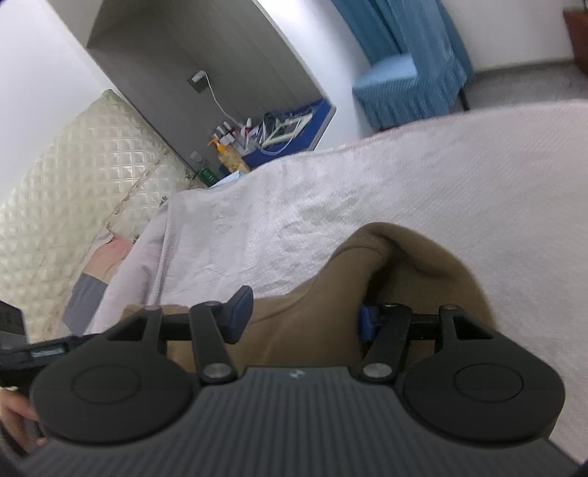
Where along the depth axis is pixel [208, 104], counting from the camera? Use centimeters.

116.6 cm.

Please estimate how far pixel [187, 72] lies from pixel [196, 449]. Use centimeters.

Around 141.6 cm.

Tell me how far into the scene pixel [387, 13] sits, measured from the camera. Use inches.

About 47.7 in from the camera.

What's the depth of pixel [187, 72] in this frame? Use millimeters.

I'd estimate 1076 mm.

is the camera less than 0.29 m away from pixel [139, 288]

No.

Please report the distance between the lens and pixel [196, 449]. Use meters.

Around 0.032 m.

